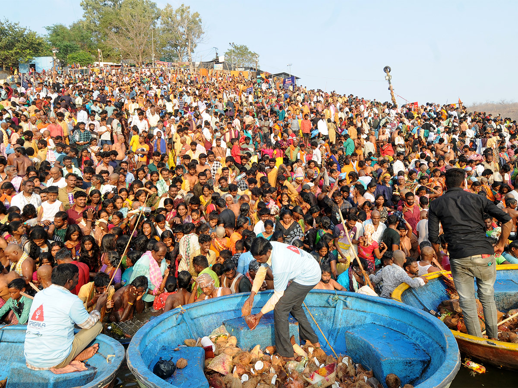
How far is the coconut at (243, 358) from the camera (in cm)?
473.8
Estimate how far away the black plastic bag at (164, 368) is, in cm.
427.7
